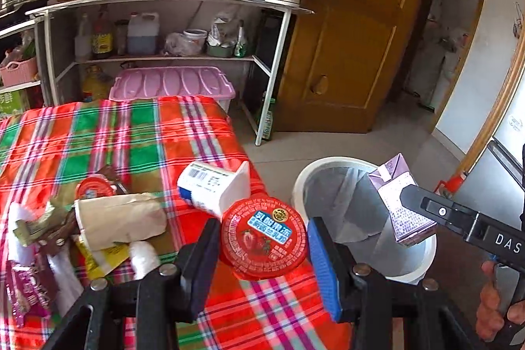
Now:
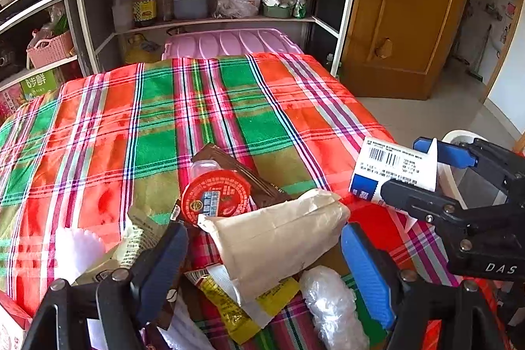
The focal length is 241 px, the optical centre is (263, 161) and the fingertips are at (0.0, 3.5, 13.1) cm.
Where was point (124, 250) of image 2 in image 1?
[42, 218]
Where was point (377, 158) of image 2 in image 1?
[192, 175]
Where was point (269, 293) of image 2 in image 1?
[111, 252]
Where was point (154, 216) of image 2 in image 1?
[66, 206]
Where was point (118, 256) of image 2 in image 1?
[39, 221]
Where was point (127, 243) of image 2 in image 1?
[45, 214]
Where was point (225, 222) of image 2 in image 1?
[84, 201]
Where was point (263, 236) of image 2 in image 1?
[99, 210]
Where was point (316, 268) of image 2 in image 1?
[140, 241]
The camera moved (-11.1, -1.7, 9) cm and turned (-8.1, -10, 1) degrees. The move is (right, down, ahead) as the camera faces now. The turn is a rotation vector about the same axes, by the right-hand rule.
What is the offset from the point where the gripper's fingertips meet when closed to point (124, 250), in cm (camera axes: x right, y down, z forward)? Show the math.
Same point in image 1: (42, 218)
Lens distortion: too large to triangulate
Depth ≈ 11.7 cm
Right of the camera ≈ -8.2 cm
Down from the camera ≈ 5.2 cm
Offset = (right, down, depth) - fingertips = (-8.2, 5.2, 11.7) - (0.0, 3.5, 13.1) = (-8.2, 1.7, -1.4) cm
Would the fingertips close on that exact spot? no
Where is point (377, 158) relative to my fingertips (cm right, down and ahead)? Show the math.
Same point in image 1: (192, 175)
Lens distortion: too large to triangulate
Depth ≈ 15.9 cm
Right of the camera ≈ 8.2 cm
Down from the camera ≈ -0.2 cm
Offset = (right, down, depth) - fingertips = (8.2, -0.2, 15.9) - (0.0, 3.5, 13.1) = (8.2, -3.7, 2.8) cm
Would the fingertips close on that exact spot? no
